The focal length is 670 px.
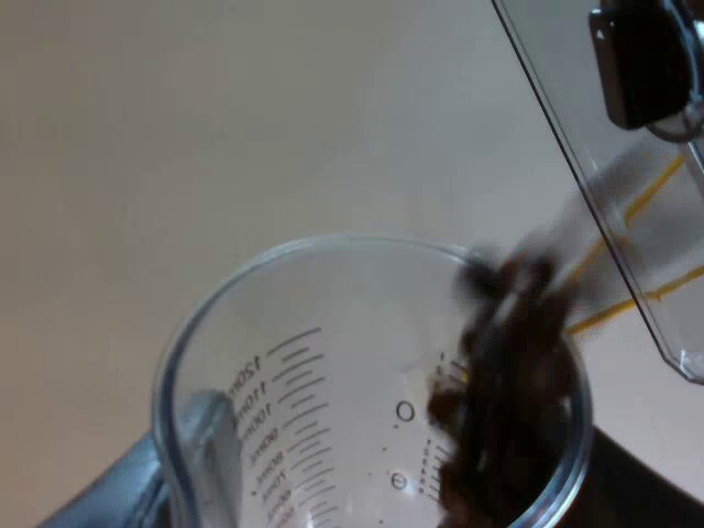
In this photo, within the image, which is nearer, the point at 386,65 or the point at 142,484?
the point at 142,484

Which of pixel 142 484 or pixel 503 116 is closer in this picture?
pixel 142 484

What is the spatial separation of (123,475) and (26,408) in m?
0.585

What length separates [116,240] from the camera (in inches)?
25.11

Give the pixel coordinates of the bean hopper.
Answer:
(638, 220)

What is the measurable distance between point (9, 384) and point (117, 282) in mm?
128

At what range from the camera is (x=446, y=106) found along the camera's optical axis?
710 millimetres

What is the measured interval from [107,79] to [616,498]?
2.256 feet

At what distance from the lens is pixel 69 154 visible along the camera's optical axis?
2.116 ft

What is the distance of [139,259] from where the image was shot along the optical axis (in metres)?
0.637

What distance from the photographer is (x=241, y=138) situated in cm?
67.2

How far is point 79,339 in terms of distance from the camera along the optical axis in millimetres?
616

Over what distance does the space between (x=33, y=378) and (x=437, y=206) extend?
1.369ft

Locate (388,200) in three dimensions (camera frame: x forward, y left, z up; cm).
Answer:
(68.4, -2.9, 8.2)

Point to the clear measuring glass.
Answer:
(330, 374)

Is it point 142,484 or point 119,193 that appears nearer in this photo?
point 142,484

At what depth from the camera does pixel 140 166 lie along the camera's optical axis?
2.142 ft

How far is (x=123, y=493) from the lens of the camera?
0.081 m

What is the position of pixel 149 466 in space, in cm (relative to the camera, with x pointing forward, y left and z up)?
(8.7, 2.7, -2.4)
